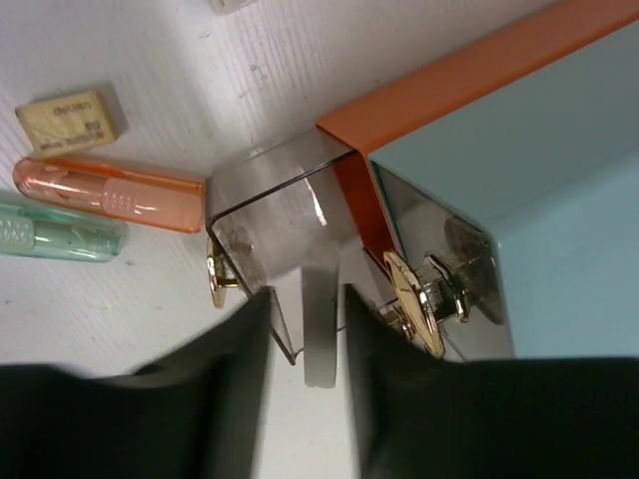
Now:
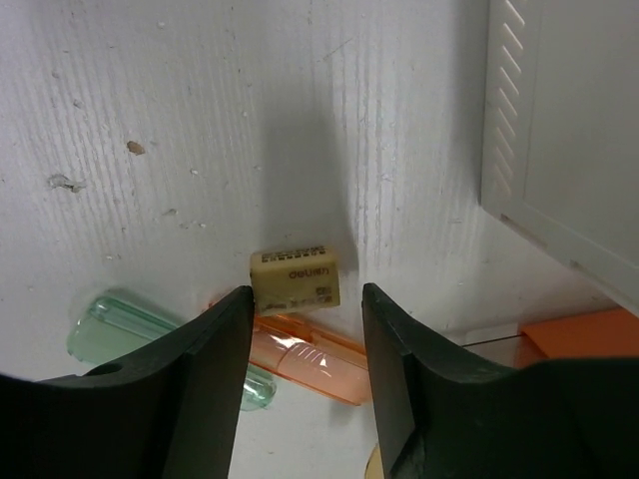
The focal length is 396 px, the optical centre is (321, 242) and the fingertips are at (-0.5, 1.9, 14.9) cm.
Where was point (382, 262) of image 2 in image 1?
[154, 93]
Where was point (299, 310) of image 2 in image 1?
[79, 148]
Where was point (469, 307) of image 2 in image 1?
[263, 117]
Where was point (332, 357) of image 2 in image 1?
[150, 188]
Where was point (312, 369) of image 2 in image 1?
[136, 204]
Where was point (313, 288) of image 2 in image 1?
[82, 124]
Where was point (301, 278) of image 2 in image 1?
[66, 115]
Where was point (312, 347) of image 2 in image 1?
[126, 183]
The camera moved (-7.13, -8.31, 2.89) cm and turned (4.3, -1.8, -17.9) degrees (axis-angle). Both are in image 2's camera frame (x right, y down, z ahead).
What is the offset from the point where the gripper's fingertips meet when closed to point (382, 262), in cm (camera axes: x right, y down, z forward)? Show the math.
Match in image 1: (154, 93)
Lens distortion: small
With the camera's turn undone = (154, 93) rotated by (-4.3, 1.8, 17.9) degrees = (220, 87)
Parallax in y = 87 - 262 = -175 px
Pixels from centre = 87 - 242 = -155 px
Depth = (focal length · move down - pixels from centre · move ahead) / parallax = (396 · (-8.31) - (-155) · 2.89) / (-175) = (-3290.76 - (-447.95)) / (-175) = -2842.81 / (-175) = 16.2 cm
Right of the camera = (x - centre x) · depth / focal length = (382 - 321) · 16.2 / 396 = 2.5 cm
Down from the camera = (y - centre y) · depth / focal length = (262 - 242) · 16.2 / 396 = 0.8 cm
From the fingertips = (right, down, depth) - fingertips = (2.5, 0.8, 16.2) - (-0.5, 1.9, 14.9) = (3.0, -1.1, 1.3) cm
Between the fingers? no
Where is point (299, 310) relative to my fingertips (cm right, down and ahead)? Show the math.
Match in image 1: (79, 148)
Lens distortion: small
With the camera's turn undone = (79, 148) rotated by (-4.3, 1.8, 17.9) degrees = (135, 115)
Parallax in y = 115 - 310 = -195 px
Pixels from centre = 115 - 242 = -127 px
Depth = (focal length · move down - pixels from centre · move ahead) / parallax = (396 · (-8.31) - (-127) · 2.89) / (-195) = (-3290.76 - (-367.03)) / (-195) = -2923.73 / (-195) = 15.0 cm
Right of the camera = (x - centre x) · depth / focal length = (299 - 321) · 15.0 / 396 = -0.8 cm
Down from the camera = (y - centre y) · depth / focal length = (310 - 242) · 15.0 / 396 = 2.6 cm
From the fingertips = (right, down, depth) - fingertips = (-0.8, 2.6, 15.0) - (-0.5, 1.9, 14.9) = (-0.3, 0.7, 0.1) cm
Between the fingers? yes
